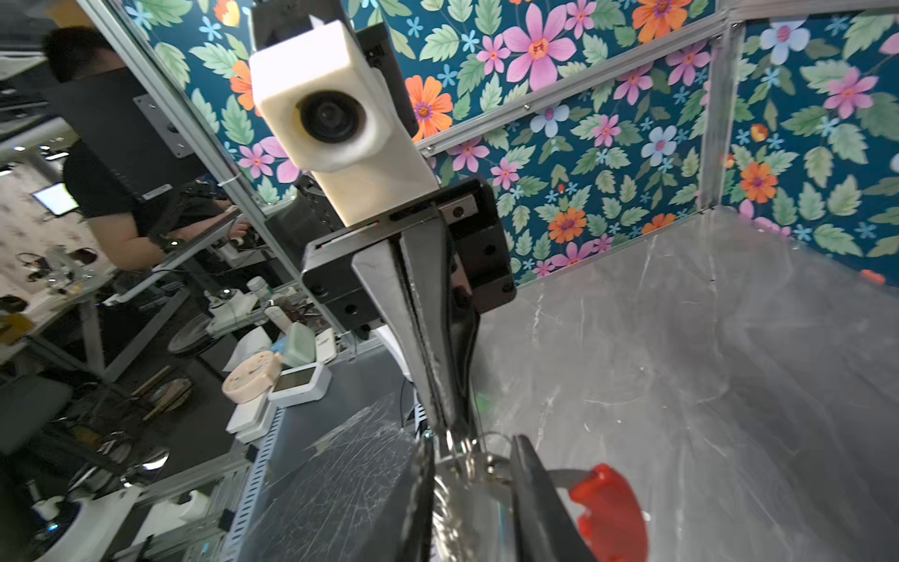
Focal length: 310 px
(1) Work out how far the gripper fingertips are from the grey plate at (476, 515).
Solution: 1.1 inches
